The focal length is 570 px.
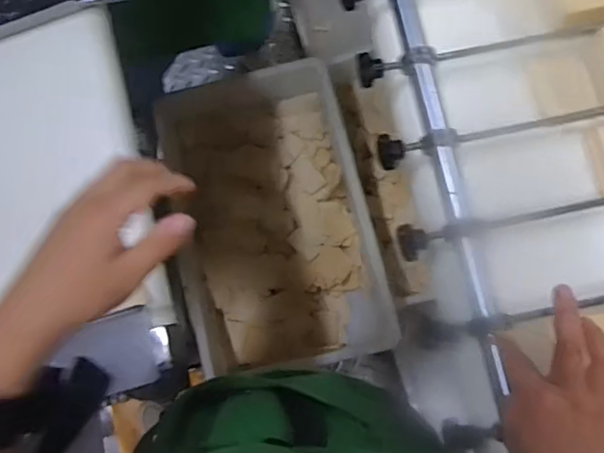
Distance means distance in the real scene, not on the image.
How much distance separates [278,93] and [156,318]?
0.845m

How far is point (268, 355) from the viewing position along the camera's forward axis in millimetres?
1261

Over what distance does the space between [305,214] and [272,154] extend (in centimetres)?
16.1

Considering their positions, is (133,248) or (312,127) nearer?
(133,248)

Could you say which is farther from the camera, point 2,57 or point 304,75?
point 304,75

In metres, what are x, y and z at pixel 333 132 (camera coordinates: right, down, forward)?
(0.072, -0.217, 1.310)

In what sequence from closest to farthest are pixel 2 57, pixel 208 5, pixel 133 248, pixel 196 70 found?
pixel 133 248
pixel 2 57
pixel 208 5
pixel 196 70

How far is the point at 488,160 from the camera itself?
591 mm

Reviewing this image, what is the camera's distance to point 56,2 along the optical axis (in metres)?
0.677

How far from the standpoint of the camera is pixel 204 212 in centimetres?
124.0

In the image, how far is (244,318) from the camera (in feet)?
4.150

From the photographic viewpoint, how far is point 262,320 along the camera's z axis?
4.170 feet

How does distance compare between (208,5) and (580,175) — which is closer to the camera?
(580,175)

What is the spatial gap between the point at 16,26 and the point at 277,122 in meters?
0.712

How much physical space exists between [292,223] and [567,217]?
0.761 m

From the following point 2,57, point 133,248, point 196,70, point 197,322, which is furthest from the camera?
point 196,70

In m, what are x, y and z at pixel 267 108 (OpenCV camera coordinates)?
(-0.083, -0.279, 1.332)

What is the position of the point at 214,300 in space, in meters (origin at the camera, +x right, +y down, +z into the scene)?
(-0.194, 0.162, 1.252)

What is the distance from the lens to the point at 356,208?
1285 mm

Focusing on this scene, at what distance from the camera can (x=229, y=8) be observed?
0.994 metres

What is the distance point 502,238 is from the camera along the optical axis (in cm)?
56.8

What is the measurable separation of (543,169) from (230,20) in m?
0.643

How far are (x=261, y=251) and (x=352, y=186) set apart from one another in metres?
0.250
